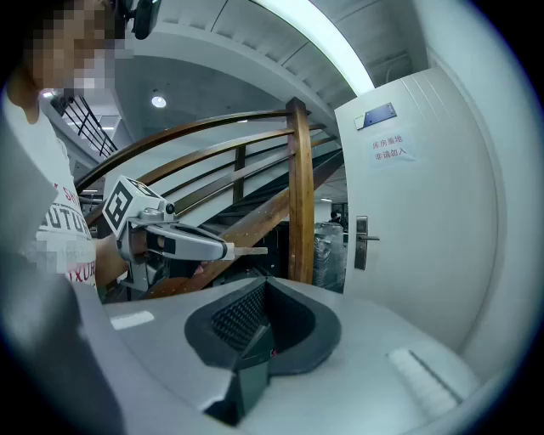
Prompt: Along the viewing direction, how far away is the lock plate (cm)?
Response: 70.6 centimeters

